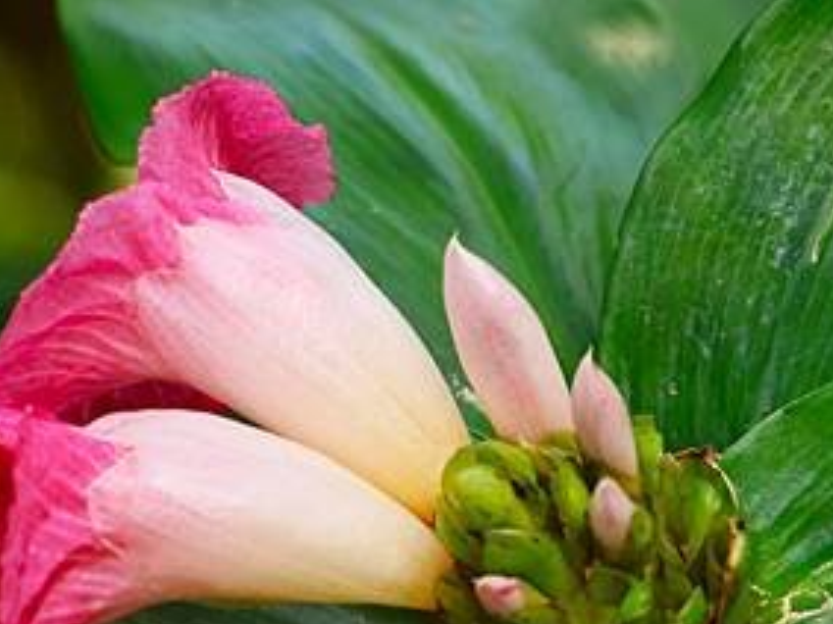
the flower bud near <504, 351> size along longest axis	28 millimetres
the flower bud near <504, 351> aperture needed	11 millimetres
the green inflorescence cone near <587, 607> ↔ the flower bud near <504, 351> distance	35 millimetres
